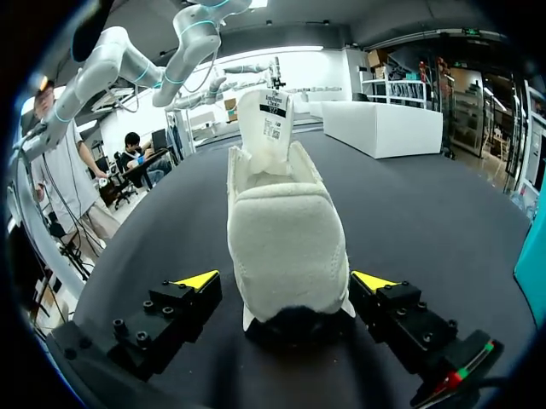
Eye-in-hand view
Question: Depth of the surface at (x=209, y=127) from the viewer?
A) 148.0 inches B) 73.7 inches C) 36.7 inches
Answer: A)

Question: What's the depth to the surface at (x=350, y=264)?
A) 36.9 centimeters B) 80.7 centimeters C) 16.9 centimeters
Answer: C)

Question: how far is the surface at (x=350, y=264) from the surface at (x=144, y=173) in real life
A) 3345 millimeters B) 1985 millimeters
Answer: B)

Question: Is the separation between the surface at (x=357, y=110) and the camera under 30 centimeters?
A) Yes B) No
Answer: B)

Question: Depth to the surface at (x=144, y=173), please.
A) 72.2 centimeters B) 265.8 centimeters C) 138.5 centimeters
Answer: C)

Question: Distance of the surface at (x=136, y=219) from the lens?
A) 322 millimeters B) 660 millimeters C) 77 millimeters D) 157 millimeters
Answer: A)

